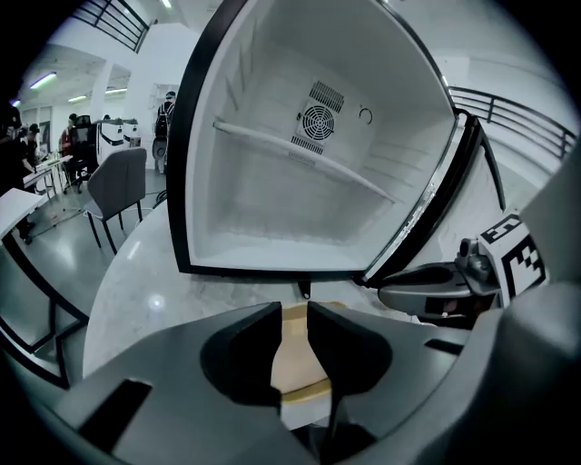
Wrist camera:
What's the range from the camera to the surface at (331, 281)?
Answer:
0.321 metres
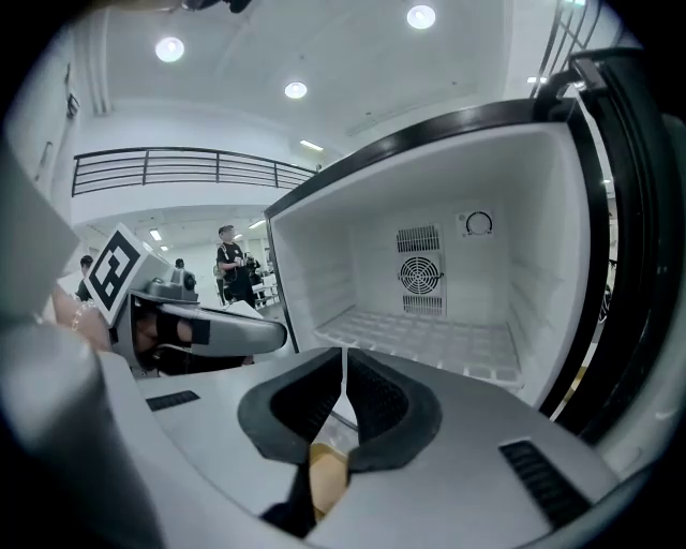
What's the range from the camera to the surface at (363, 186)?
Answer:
0.164 metres
